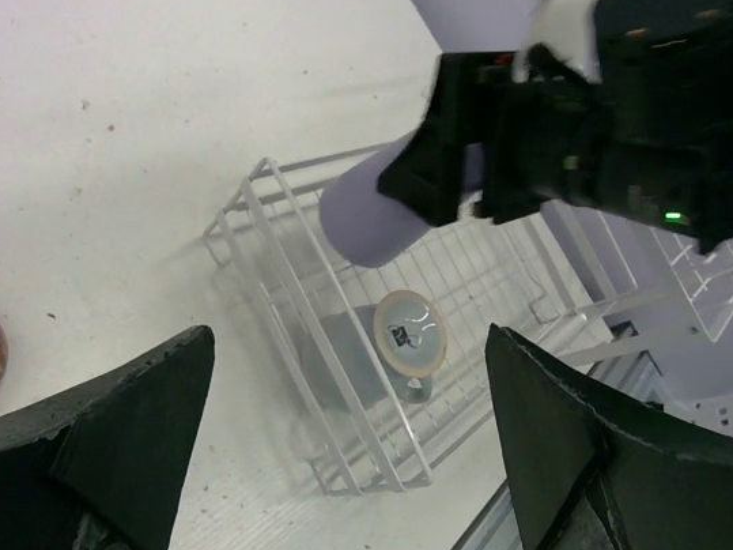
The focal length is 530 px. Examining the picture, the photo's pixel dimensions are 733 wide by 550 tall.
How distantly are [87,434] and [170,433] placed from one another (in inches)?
1.43

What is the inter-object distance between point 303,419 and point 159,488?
1.200 ft

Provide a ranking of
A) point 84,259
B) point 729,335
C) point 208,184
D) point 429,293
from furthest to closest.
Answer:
1. point 729,335
2. point 429,293
3. point 208,184
4. point 84,259

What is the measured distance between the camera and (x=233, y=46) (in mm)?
577

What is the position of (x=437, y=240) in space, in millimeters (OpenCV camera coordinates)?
(87, -43, 653)

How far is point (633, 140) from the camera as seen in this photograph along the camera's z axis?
0.794ft

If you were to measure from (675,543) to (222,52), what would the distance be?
0.602m

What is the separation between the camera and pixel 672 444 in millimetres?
67

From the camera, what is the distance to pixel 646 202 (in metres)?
0.253

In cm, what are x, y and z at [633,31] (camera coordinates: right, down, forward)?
(10.0, -9.1, 19.6)

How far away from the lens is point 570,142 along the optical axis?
0.275m

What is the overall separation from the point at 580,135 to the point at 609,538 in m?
0.236

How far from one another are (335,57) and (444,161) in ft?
1.371

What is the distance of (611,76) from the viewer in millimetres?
216

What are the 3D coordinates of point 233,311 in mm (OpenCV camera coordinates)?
(-117, 32, 469)

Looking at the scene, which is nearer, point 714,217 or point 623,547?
point 623,547

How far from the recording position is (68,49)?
468 millimetres

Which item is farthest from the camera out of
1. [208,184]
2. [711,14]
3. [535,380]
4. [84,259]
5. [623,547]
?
[208,184]

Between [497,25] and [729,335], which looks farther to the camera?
[497,25]

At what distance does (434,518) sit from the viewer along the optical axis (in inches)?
20.08

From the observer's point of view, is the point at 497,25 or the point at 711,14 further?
the point at 497,25

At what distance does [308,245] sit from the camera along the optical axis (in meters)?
0.540

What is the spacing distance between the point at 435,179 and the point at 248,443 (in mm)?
264
